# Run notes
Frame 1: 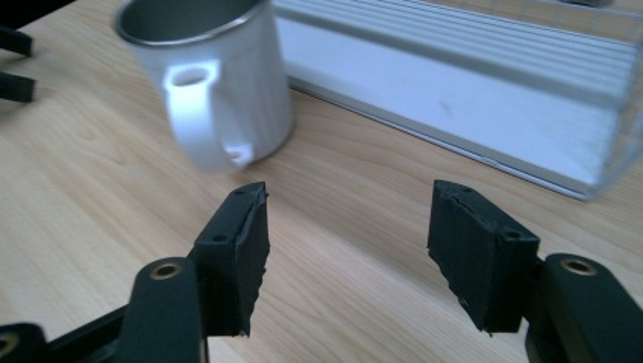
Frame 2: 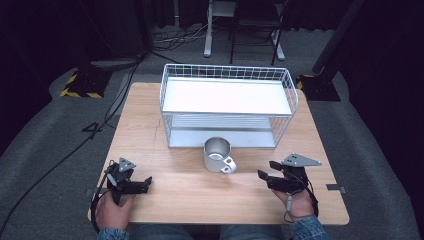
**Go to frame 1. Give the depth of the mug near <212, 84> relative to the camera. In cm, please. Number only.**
15.8

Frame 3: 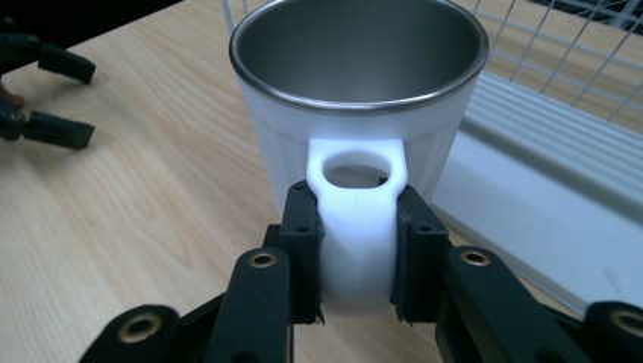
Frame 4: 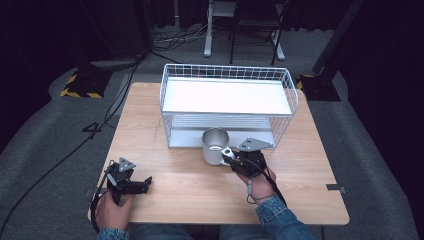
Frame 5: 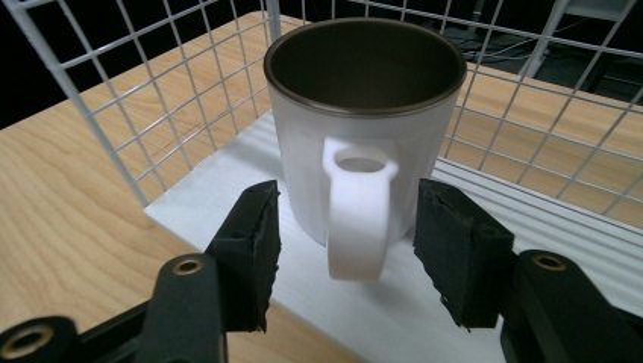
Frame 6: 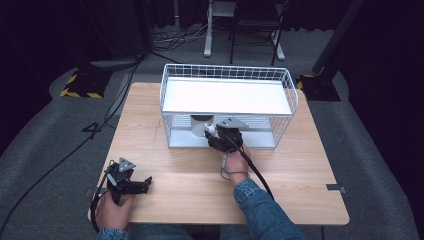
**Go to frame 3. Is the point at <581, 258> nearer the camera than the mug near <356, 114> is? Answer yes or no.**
no

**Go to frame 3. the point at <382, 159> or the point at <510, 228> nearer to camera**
point at <382, 159>

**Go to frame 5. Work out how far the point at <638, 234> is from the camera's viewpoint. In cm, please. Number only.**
20.1

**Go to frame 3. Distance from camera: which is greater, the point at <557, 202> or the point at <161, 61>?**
point at <161, 61>

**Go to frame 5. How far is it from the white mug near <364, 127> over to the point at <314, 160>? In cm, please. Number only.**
3.0

